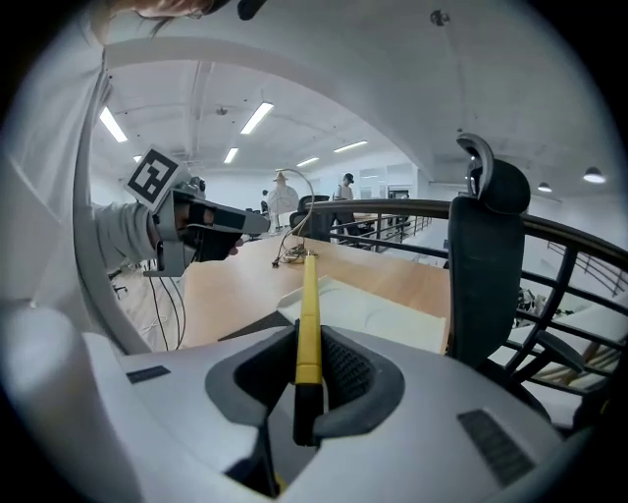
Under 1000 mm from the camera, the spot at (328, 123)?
nope
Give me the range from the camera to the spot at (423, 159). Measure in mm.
3077 mm
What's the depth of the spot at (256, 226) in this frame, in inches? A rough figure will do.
7 in
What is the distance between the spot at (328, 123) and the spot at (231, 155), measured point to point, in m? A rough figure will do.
2.89 m
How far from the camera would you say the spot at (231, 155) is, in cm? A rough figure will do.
348 cm
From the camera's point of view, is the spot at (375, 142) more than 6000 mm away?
nope
